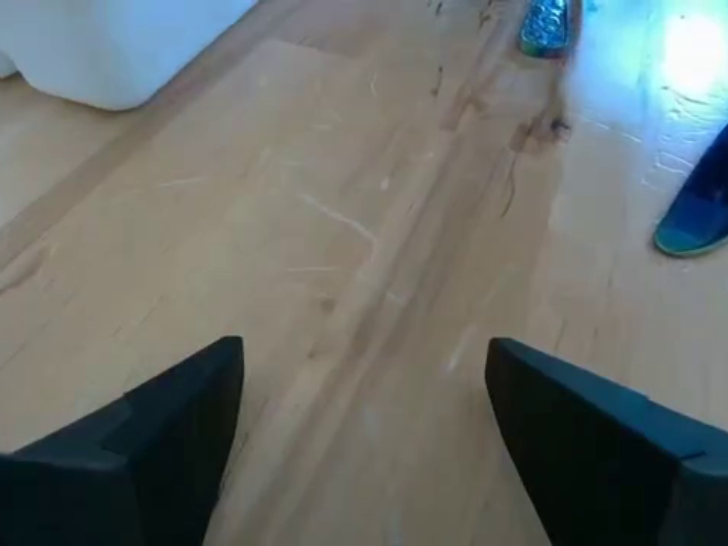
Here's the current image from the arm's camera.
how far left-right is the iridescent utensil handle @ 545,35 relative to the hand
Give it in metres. 0.09 right
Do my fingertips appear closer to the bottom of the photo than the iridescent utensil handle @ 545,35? Yes
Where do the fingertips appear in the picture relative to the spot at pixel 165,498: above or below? Above
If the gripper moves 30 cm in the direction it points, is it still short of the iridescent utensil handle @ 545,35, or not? No
